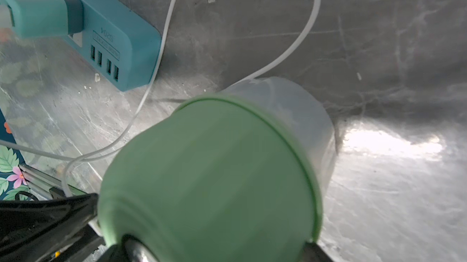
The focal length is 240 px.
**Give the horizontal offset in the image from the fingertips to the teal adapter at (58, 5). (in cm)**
left 11 cm

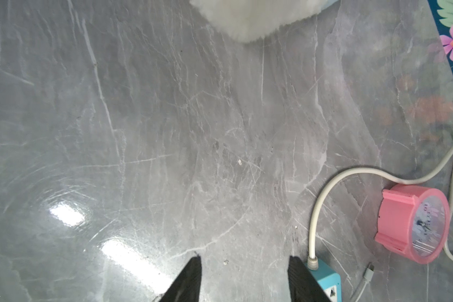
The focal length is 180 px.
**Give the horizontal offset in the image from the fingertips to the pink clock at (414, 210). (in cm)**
right 23 cm

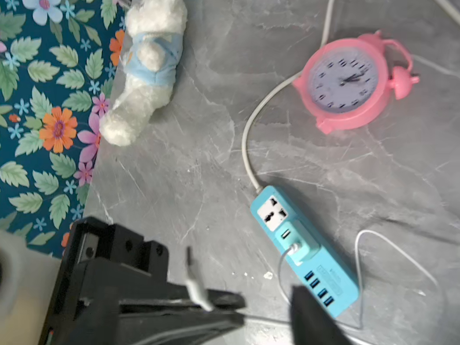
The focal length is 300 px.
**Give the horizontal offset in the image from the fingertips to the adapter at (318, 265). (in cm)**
right 14 cm

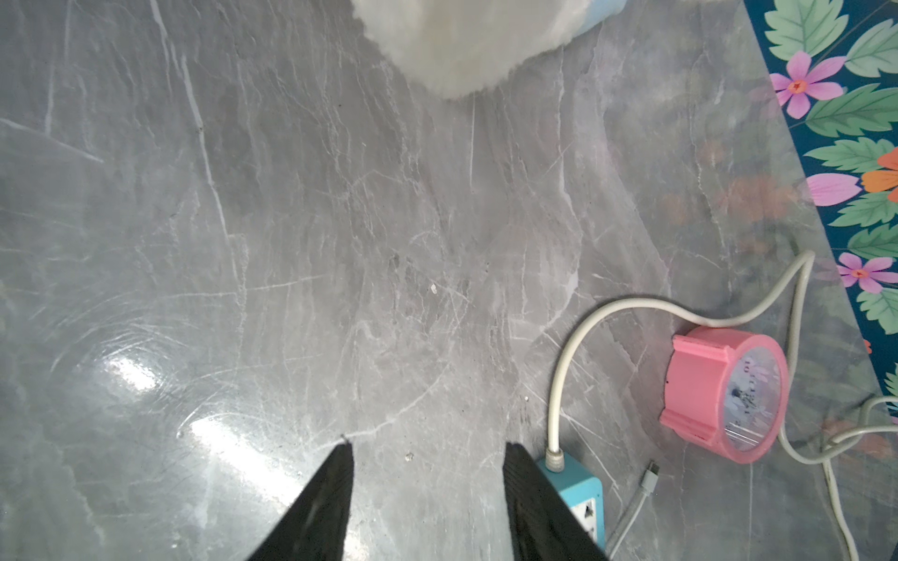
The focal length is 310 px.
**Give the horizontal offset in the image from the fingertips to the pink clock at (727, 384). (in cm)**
right 25 cm

